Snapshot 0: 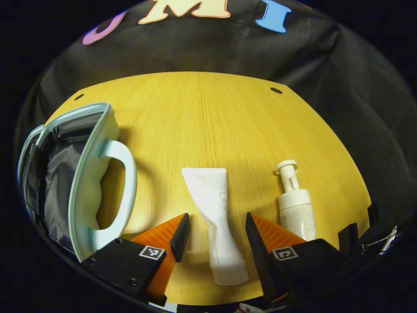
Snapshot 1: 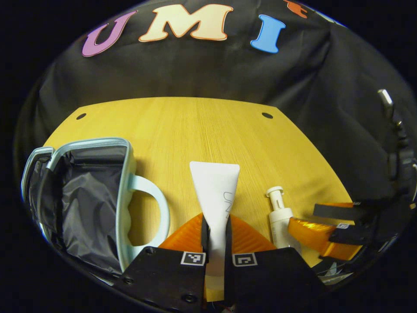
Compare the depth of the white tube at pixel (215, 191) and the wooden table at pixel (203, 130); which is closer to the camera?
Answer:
white tube
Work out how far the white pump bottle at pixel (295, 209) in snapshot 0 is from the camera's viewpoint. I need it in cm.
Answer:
13.4
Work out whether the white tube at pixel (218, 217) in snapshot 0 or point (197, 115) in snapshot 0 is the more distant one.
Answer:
point (197, 115) in snapshot 0
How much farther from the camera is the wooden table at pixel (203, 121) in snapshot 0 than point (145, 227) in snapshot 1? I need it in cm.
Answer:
8.3
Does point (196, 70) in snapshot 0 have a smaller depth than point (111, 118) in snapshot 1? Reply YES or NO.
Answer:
NO
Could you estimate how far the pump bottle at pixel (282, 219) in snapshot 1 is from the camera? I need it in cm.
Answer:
18.9
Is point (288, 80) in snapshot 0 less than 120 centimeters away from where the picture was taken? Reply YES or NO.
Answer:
YES
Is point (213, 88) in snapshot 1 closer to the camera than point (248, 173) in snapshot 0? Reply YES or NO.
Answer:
NO
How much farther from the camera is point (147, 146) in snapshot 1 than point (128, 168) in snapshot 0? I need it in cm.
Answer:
20.4
